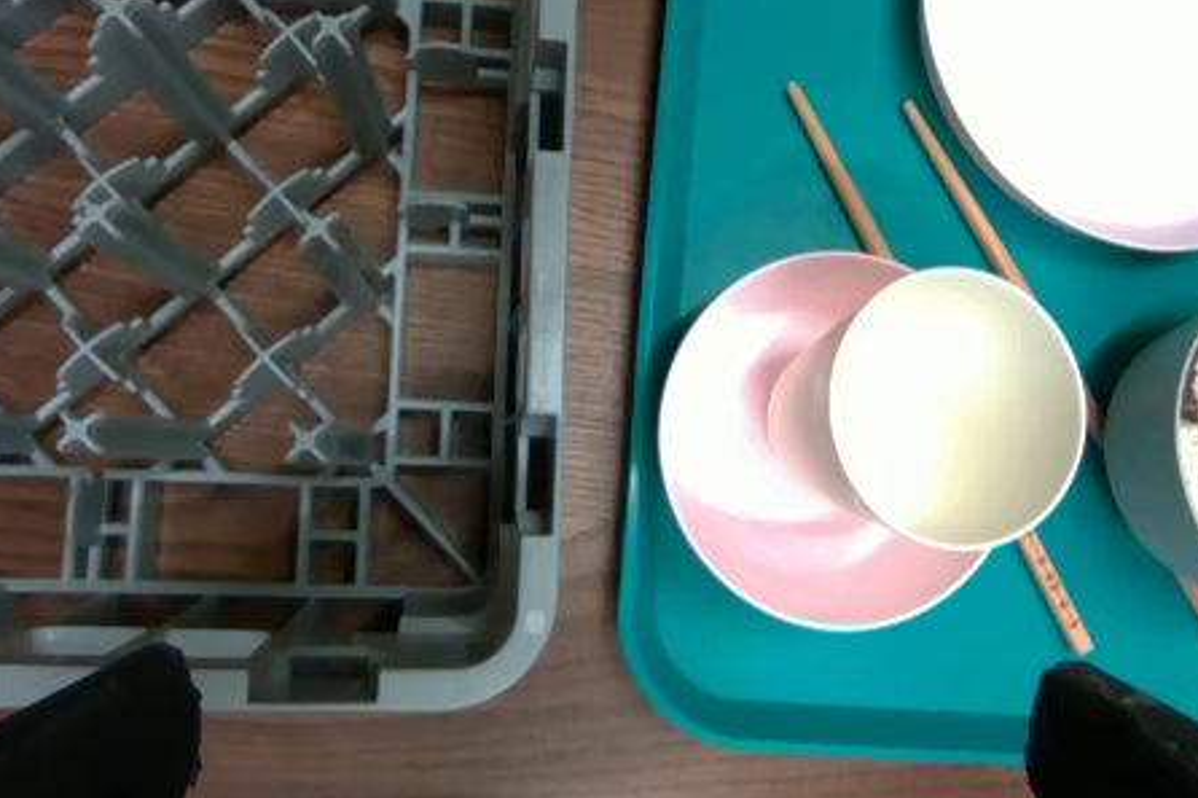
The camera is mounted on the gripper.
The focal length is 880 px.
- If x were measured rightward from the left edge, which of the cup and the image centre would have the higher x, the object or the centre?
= the object
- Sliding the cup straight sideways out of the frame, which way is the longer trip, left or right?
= left
